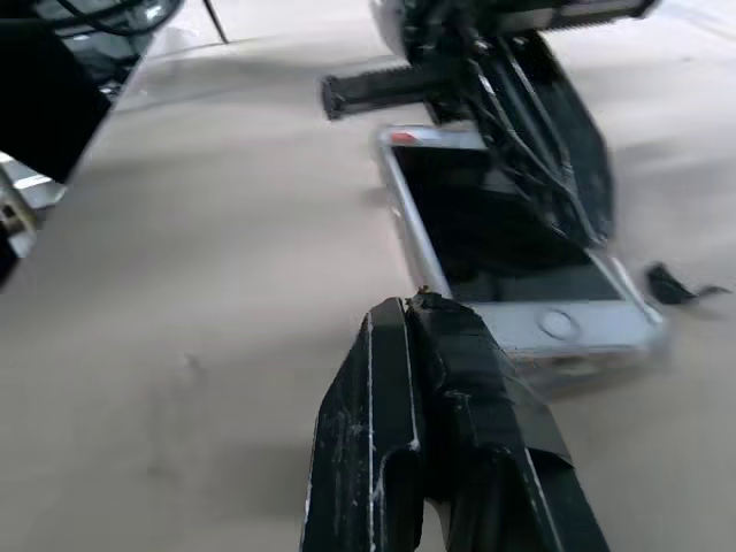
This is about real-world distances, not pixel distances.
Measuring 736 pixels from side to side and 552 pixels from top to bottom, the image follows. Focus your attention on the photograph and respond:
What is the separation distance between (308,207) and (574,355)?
10.3 centimetres

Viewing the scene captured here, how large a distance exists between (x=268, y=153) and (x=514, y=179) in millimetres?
109

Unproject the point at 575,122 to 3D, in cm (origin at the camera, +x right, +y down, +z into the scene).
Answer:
(6.1, -4.4, 12.9)

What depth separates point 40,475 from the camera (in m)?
0.100

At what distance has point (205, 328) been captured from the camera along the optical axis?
130mm

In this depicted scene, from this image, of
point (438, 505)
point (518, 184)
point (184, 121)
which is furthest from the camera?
point (184, 121)

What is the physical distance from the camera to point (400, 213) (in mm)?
145

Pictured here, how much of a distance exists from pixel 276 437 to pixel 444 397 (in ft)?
0.176

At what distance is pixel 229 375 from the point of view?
117 millimetres

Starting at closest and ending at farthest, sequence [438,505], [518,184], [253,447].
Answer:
[438,505] → [253,447] → [518,184]

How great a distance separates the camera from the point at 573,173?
0.126 m

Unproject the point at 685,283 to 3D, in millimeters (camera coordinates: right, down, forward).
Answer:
(90, 2, 124)

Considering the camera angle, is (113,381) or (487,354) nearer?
(487,354)

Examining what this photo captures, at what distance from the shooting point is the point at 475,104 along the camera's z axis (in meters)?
0.142

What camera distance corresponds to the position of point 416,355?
0.073 meters

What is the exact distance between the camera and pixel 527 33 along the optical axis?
0.135 metres

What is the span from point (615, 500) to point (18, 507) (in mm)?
121

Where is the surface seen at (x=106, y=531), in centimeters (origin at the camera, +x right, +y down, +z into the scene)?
(-5.1, 5.1, 8.9)

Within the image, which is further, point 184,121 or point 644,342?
point 184,121

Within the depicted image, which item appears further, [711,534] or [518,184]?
[518,184]

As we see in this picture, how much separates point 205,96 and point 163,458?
21.3 cm

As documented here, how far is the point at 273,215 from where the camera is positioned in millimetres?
167

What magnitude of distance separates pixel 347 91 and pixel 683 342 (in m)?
0.121
